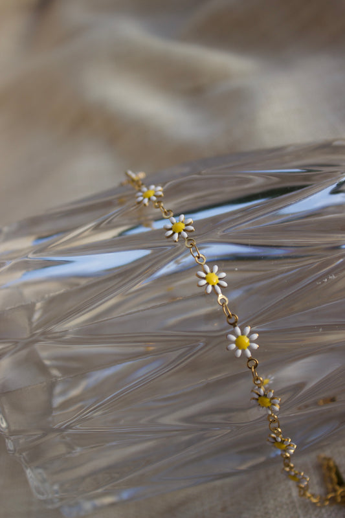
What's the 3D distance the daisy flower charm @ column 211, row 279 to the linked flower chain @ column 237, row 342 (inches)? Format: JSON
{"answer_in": 0.6}

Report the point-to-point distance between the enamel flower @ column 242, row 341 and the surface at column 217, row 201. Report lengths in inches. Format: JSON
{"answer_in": 1.4}

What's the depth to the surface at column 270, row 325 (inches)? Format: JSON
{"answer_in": 7.0}

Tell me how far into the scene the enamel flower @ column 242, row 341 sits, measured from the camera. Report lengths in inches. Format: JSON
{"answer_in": 6.8}

